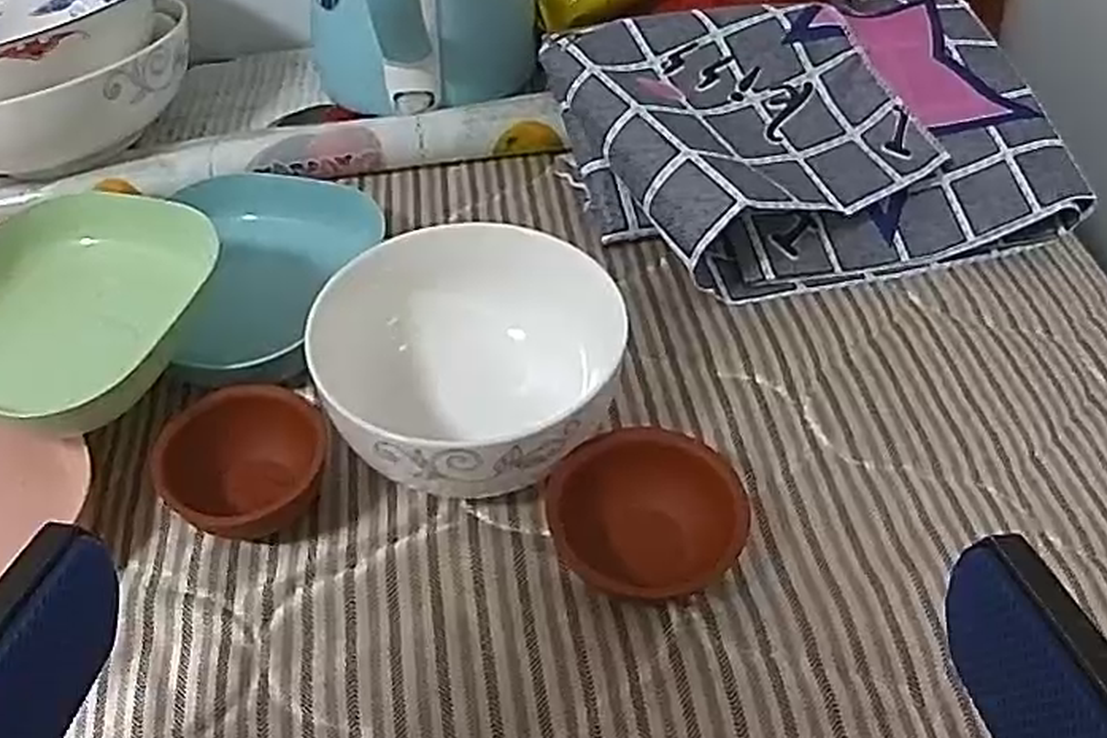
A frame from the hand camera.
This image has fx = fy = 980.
What would you say the width of the white bowl at pixel (x=466, y=353) is? Tell me briefly.
=> 12.0 cm wide.
If I drew a straight line from the pale green square plate at pixel (x=51, y=324) to the white dish at pixel (x=96, y=16), how long would it be? Tell me briefly.
=> That's roughly 20.0 cm.
When you look at this picture and think about how far things are from the camera, which would you say is nearer, the pale green square plate at pixel (x=51, y=324) or the white dish at pixel (x=96, y=16)? Tell me briefly.
=> Going with the pale green square plate.
